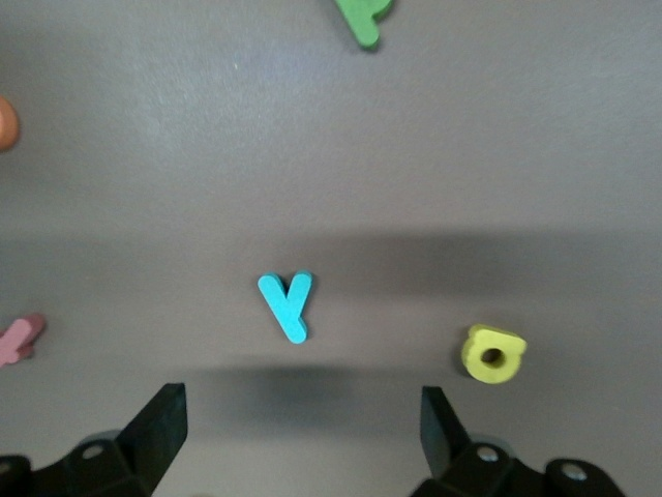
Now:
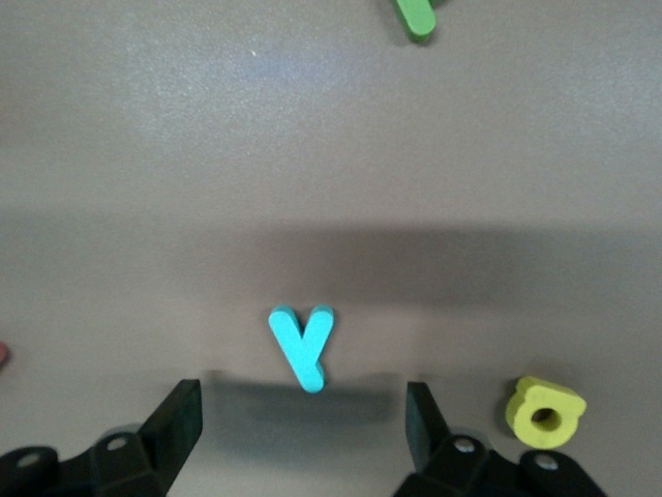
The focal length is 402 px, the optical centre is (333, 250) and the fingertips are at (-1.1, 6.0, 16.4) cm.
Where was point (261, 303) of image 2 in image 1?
[251, 273]
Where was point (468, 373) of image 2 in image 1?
[427, 323]
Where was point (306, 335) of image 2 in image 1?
[290, 295]
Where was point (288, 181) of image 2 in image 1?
[269, 169]
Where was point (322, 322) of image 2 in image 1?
[302, 283]
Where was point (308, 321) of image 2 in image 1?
[291, 283]
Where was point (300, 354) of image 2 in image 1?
[285, 310]
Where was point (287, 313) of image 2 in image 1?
[273, 277]
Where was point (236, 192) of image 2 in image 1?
[227, 179]
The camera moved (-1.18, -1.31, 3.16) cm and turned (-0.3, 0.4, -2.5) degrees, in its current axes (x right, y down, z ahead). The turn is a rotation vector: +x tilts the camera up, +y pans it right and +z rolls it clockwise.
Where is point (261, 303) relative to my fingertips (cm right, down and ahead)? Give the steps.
In image 1: (251, 273)
Lens distortion: small
With the camera's turn undone = (251, 273) rotated by (0.3, -0.4, 2.5) degrees = (247, 267)
Disparity in y = 267 − 303 = -36 px
Pixels from centre = 267 − 250 = 17 px
Depth = (focal length × move down − pixels from centre × move ahead) ÷ disparity = (402 × (-1.31) − 17 × 3.16) ÷ (-36) = (-526.62 − 53.72) ÷ (-36) = -580.34 ÷ (-36) = 16.1 cm
Right of the camera = (x − centre x) × depth ÷ focal length = (261 − 333) × 16.1 ÷ 402 = -2.9 cm
Down from the camera = (y − centre y) × depth ÷ focal length = (303 − 250) × 16.1 ÷ 402 = 2.1 cm
From the fingertips = (right, down, depth) − fingertips = (-2.9, 2.1, 16.1) − (-1.1, 6.0, 16.4) = (-1.8, -3.9, -0.3) cm
Between the fingers? no
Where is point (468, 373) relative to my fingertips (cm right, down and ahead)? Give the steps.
In image 1: (427, 323)
Lens distortion: small
With the camera's turn undone = (427, 323) rotated by (0.3, -0.4, 2.5) degrees = (421, 325)
Disparity in y = 325 − 373 = -48 px
Pixels from centre = 325 − 250 = 75 px
Depth = (focal length × move down − pixels from centre × move ahead) ÷ disparity = (402 × (-1.31) − 75 × 3.16) ÷ (-48) = (-526.62 − 237) ÷ (-48) = -763.62 ÷ (-48) = 15.9 cm
Right of the camera = (x − centre x) × depth ÷ focal length = (468 − 333) × 15.9 ÷ 402 = 5.3 cm
Down from the camera = (y − centre y) × depth ÷ focal length = (373 − 250) × 15.9 ÷ 402 = 4.9 cm
From the fingertips = (right, down, depth) − fingertips = (5.3, 4.9, 15.9) − (-1.1, 6.0, 16.4) = (6.4, -1.1, -0.5) cm
Between the fingers? no
